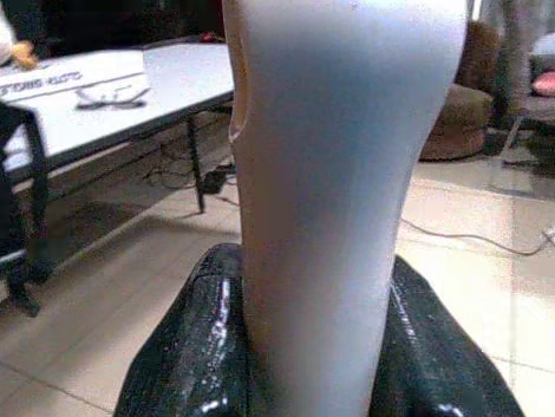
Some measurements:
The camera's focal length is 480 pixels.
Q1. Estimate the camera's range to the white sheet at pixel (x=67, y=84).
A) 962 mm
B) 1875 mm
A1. A)

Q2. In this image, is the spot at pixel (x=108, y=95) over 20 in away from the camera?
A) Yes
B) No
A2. A)

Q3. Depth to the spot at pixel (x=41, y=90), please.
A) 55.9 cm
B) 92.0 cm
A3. B)

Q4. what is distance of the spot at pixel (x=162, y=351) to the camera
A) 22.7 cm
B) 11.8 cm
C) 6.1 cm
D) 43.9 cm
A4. C)

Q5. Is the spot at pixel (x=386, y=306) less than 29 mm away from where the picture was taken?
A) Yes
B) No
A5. B)

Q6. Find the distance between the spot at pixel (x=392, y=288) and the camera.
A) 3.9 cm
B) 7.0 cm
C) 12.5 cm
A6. B)

